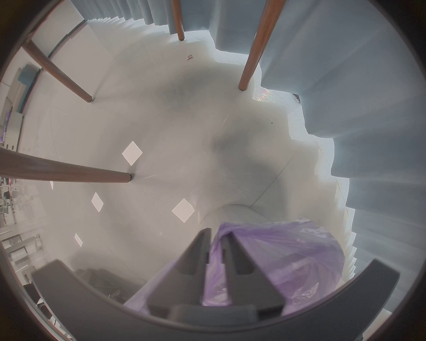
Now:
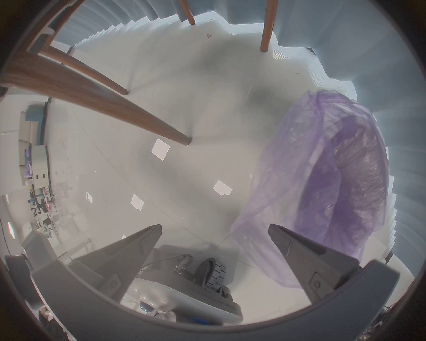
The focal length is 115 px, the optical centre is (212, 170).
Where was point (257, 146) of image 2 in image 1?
[201, 202]
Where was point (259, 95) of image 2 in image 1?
[218, 143]
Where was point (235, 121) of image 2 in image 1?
[184, 168]
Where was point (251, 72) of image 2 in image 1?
[219, 112]
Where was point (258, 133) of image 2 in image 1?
[206, 187]
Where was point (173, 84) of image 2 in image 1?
[133, 106]
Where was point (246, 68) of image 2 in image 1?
[214, 107]
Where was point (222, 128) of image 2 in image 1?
[167, 173]
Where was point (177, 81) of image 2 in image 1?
[138, 103]
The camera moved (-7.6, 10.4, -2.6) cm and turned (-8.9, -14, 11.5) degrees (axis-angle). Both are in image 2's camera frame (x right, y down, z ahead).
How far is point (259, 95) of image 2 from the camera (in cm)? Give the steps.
Same point in image 1: (218, 143)
Lens distortion: too large to triangulate
Estimated depth ≈ 30.0 cm
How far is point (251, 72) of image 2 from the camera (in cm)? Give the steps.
Same point in image 1: (219, 112)
Lens distortion: too large to triangulate
Estimated depth ≈ 29.0 cm
